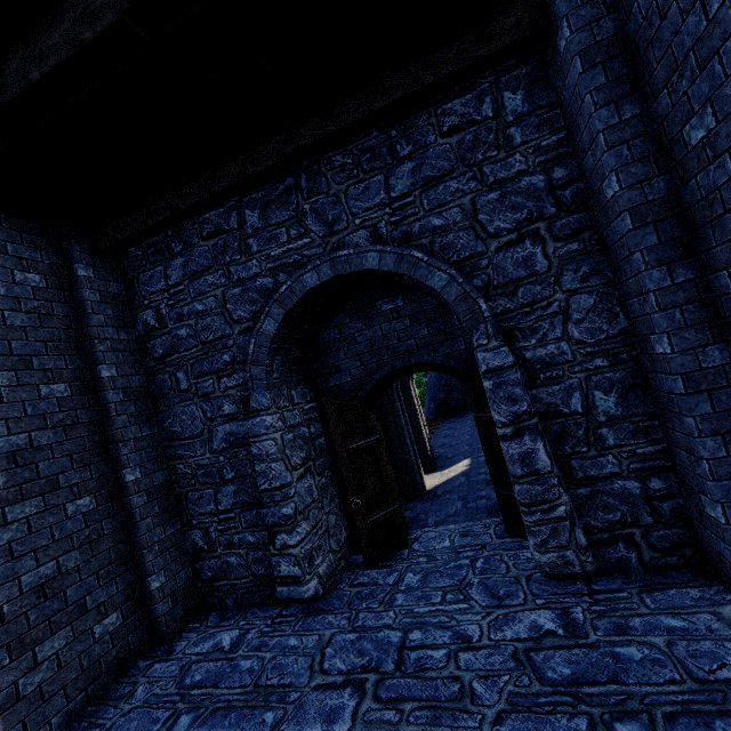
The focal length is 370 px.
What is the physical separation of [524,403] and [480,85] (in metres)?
3.66

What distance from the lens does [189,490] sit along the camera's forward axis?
5.58 m

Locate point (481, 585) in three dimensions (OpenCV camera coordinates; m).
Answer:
(1.39, 2.64, 4.39)

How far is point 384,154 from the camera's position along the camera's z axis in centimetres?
455

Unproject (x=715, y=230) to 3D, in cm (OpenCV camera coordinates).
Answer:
(265, -102, 277)

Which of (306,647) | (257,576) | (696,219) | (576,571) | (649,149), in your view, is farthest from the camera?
(257,576)

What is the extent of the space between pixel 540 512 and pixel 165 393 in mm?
5402

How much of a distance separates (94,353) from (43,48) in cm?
354

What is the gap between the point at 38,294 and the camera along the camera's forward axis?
4809 mm

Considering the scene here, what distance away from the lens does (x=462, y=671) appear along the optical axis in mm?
3258

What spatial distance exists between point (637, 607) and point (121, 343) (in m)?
7.08

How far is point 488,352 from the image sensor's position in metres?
4.06

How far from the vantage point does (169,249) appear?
5.56m

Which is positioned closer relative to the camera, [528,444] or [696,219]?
[696,219]

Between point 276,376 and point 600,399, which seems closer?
point 600,399

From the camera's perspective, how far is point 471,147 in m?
4.25

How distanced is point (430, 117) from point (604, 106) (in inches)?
74.3

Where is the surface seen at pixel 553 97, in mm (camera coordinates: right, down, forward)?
(2049, -2921, 3986)

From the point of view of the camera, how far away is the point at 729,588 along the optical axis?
3303 millimetres

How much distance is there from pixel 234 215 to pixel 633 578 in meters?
6.54

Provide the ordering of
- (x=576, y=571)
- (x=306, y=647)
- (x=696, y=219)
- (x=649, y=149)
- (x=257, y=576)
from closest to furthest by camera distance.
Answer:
1. (x=696, y=219)
2. (x=649, y=149)
3. (x=576, y=571)
4. (x=306, y=647)
5. (x=257, y=576)

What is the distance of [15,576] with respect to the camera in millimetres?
3857

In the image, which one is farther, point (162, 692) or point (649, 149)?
point (162, 692)
